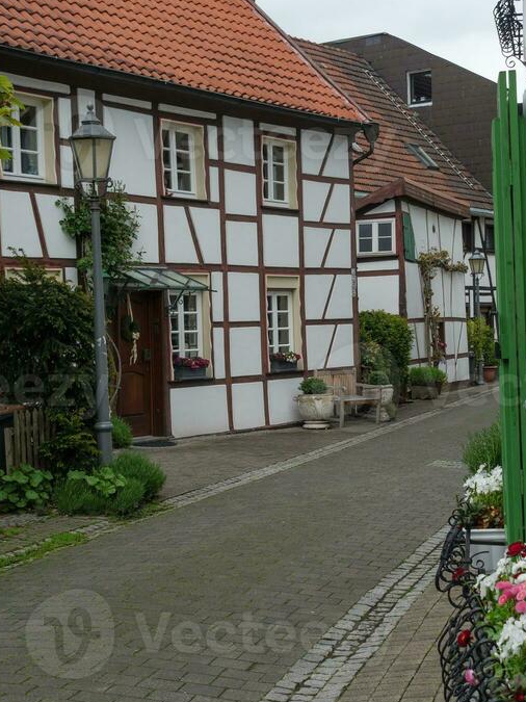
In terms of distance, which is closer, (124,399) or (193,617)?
(193,617)

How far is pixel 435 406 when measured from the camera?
74.5ft

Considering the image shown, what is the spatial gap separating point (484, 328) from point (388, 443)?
47.0ft

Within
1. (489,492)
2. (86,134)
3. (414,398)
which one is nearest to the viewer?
(489,492)

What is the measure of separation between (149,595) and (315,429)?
1078cm

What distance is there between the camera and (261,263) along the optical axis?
18238mm

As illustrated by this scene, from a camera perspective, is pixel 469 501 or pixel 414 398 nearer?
pixel 469 501

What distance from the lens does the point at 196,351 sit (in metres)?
17.2

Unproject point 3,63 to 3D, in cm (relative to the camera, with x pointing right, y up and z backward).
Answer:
(-321, 355, -1431)

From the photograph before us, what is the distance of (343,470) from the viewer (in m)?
13.5

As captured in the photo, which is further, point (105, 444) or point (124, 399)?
point (124, 399)

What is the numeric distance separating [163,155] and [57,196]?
239 centimetres

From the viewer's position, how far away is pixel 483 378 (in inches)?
1215

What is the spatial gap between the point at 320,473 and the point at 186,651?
278 inches

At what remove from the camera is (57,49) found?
14.9 metres

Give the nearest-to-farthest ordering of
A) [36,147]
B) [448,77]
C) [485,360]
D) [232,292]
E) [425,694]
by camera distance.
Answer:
[425,694] < [36,147] < [232,292] < [485,360] < [448,77]

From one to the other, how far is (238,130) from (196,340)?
342 cm

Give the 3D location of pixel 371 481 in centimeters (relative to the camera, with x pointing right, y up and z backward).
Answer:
(122, -146, -1264)

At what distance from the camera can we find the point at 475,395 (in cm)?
2562

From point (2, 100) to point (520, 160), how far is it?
210 inches

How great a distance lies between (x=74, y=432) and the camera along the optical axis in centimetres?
1127

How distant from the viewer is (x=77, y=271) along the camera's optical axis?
15084 millimetres

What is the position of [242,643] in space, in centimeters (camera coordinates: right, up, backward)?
(-12, -170, -651)
